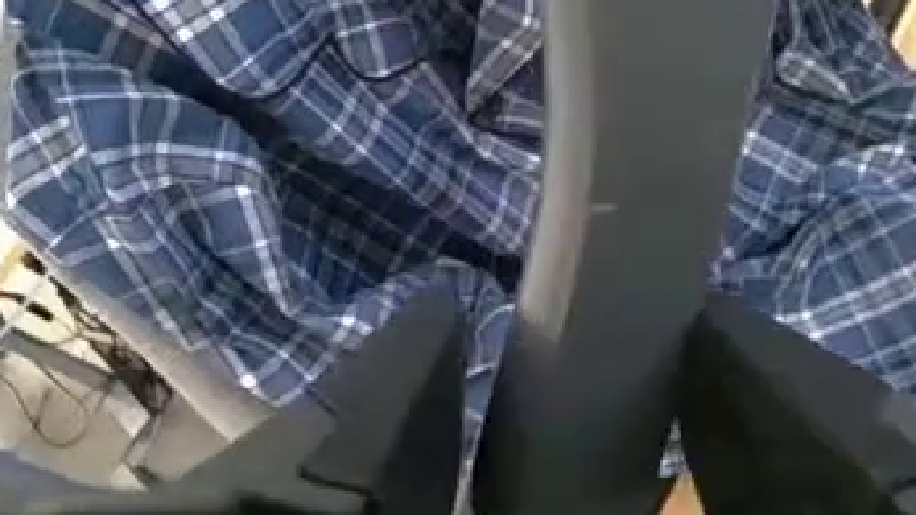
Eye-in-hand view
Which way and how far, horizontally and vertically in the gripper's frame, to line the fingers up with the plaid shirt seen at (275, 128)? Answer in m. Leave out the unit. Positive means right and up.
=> (-0.116, -0.061)
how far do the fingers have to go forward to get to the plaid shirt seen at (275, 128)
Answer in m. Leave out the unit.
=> 0.292
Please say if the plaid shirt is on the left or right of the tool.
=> left
